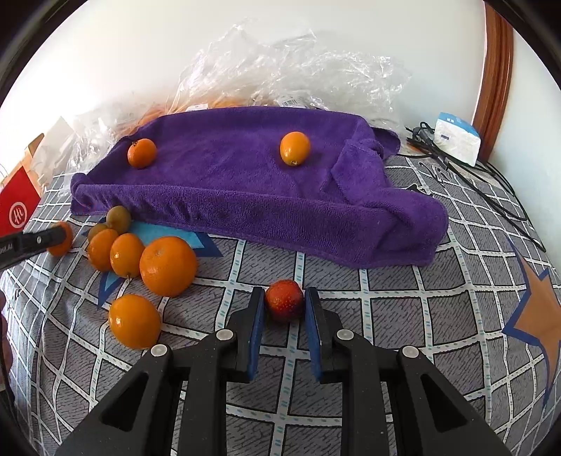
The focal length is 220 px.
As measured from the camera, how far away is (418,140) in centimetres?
29.9

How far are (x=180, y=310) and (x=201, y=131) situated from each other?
273 millimetres

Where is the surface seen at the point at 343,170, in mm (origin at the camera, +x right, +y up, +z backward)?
(55, 65, -192)

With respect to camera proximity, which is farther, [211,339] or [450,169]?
[450,169]

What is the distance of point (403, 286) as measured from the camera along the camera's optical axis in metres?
0.126

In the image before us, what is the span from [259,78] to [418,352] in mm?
434

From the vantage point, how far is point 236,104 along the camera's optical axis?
1.041ft

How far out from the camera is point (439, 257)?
0.136 meters

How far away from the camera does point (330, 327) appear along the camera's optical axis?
8.3 cm

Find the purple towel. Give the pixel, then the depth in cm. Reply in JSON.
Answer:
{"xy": [228, 168], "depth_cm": 21.1}

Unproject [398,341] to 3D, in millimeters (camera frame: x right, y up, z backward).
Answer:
(66, -59, -103)

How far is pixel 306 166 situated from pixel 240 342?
0.584ft

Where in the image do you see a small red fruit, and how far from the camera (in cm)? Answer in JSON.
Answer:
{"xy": [284, 300], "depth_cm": 10.6}

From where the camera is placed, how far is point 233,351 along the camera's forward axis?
0.071 metres

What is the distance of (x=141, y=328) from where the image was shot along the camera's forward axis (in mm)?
92

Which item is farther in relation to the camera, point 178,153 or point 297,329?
point 178,153

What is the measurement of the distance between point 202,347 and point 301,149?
7.40 inches

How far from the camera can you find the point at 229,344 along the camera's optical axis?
0.071 meters

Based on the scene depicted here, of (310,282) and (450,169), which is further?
(450,169)
